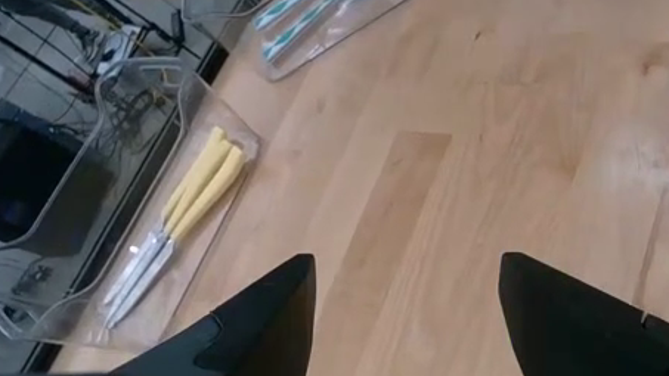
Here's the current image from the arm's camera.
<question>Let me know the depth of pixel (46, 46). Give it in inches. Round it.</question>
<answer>119 inches</answer>
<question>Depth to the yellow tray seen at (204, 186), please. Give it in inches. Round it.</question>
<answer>19 inches</answer>
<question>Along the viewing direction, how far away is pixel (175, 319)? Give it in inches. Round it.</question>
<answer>17 inches</answer>
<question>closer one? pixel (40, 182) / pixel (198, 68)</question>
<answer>pixel (198, 68)</answer>
